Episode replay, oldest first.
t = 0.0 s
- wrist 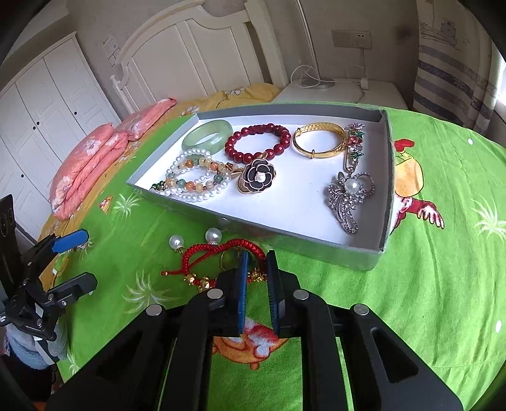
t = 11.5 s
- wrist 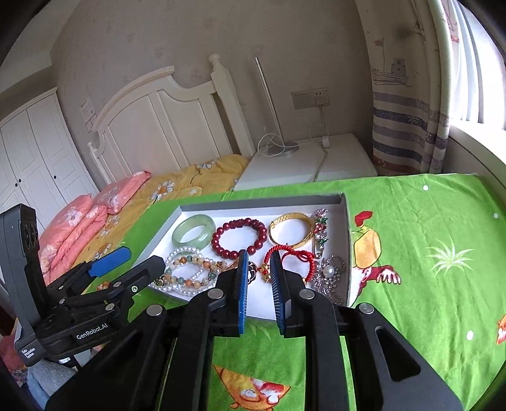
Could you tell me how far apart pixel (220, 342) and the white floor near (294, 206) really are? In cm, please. 20.1 cm
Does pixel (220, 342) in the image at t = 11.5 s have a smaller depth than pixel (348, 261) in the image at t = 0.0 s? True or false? false
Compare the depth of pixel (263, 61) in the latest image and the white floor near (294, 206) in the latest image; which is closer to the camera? the white floor near (294, 206) in the latest image
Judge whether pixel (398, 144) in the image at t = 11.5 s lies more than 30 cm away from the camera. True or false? true
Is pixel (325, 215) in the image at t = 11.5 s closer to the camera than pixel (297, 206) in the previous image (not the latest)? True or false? false
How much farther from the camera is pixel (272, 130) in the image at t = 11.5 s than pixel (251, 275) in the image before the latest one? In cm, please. 82.8 cm
